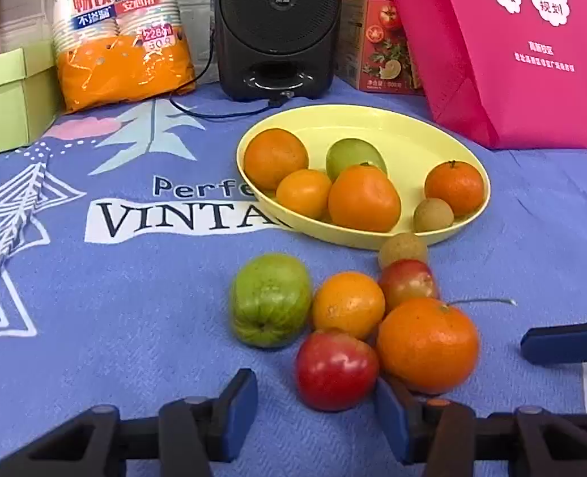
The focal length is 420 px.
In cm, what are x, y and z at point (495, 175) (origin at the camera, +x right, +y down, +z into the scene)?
(17.1, -5.7, 33.2)

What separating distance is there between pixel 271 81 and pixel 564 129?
332mm

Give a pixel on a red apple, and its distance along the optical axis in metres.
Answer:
[336, 370], 0.145 metres

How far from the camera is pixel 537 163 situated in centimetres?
37.0

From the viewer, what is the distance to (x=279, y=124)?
345 millimetres

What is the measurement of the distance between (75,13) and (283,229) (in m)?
0.329

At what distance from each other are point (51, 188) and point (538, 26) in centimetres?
52.2

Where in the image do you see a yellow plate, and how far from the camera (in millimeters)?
(414, 125), 357 millimeters

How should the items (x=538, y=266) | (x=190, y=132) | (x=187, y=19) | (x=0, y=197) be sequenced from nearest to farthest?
(x=538, y=266) → (x=0, y=197) → (x=190, y=132) → (x=187, y=19)

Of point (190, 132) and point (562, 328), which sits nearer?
point (562, 328)

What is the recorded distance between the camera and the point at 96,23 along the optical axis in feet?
1.184

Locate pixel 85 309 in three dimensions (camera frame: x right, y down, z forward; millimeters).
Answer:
(-102, 32, 187)

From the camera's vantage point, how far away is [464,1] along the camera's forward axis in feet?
1.106

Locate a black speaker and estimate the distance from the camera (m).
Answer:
(278,3), 0.373 m

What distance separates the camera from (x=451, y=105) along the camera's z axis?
37.1 centimetres

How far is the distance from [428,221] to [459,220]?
0.105ft

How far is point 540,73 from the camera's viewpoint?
0.388m

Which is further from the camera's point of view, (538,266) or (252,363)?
(538,266)

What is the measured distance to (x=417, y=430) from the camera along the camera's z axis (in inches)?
3.79

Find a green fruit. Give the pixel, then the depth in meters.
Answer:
(269, 301), 0.171 meters

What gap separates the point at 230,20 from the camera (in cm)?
37.5

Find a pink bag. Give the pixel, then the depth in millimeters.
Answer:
(510,20), 372 millimeters
